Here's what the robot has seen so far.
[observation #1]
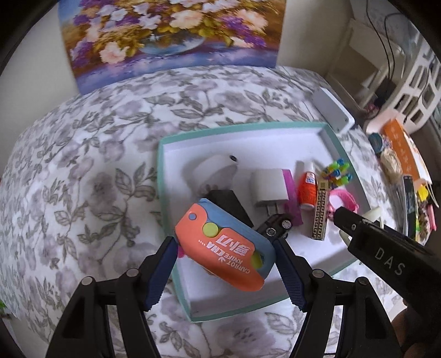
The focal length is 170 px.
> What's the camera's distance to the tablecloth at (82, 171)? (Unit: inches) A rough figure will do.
9 inches.
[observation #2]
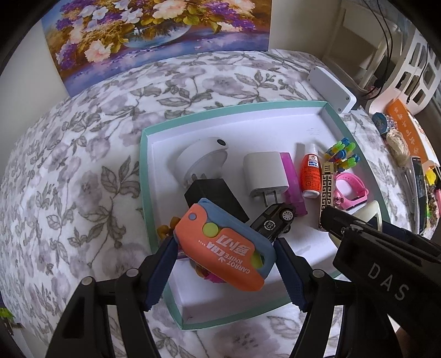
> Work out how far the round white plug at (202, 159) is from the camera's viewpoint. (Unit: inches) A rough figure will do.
6 inches.
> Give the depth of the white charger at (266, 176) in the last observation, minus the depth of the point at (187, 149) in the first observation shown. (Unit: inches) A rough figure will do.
-3 inches.
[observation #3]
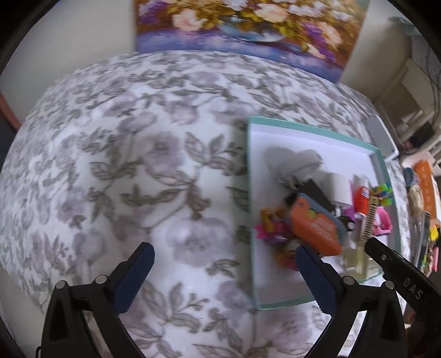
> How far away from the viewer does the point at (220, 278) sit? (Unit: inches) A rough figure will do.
7 inches.
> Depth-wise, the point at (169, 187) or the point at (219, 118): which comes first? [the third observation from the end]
The point at (169, 187).
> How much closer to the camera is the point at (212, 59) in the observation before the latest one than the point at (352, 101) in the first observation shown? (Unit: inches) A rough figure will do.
2 inches.
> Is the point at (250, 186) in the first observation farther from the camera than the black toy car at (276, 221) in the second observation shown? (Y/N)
Y.
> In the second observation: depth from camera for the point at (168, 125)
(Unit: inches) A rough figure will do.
8 inches.
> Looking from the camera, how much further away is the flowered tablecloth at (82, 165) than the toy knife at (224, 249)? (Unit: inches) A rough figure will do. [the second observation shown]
4 inches.
